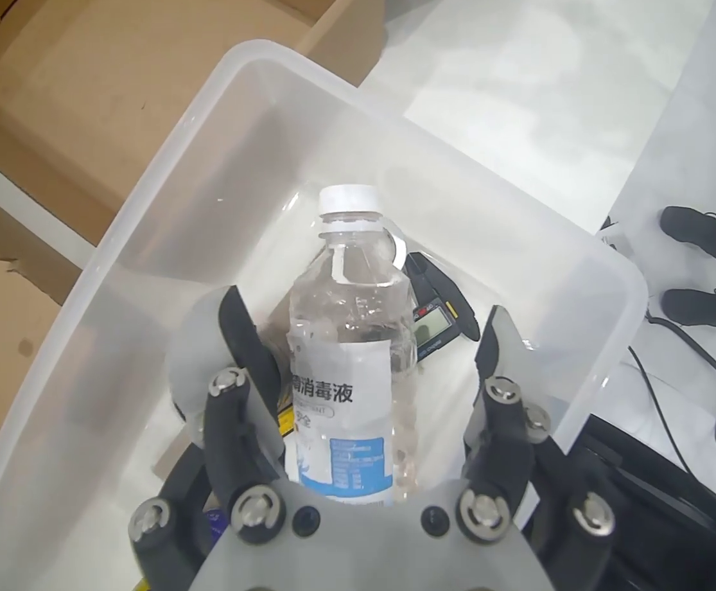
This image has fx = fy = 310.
**How far away does point (x=398, y=59) sit from the point where this was shot, in cm? Reply in plain English.**
The camera sees point (x=398, y=59) at a depth of 22.5 cm.

**How far away does point (x=150, y=445) sit from the point where this was shot, in cm? Reply in plain English.**
The camera sees point (x=150, y=445) at a depth of 20.8 cm.

**How far away does point (x=635, y=209) sit from the point where this was shot, in cm? Reply in plain English.**
The camera sees point (x=635, y=209) at a depth of 90.1 cm.

**How far away does point (x=130, y=119) sit from the point where this was shot, in cm? Reply in plain English.**
The camera sees point (x=130, y=119) at a depth of 22.5 cm.

**How far away does point (x=273, y=272) sit from the point where this was shot, in cm? Reply in plain English.**
The camera sees point (x=273, y=272) at a depth of 21.5 cm.

**How far away does point (x=99, y=538) sit from the point where this was shot, in cm? Reply in plain English.**
The camera sees point (x=99, y=538) at a depth of 20.4 cm.

**I'm checking: point (x=264, y=490) further than 3 cm from the camera? (yes/no)**
Yes.

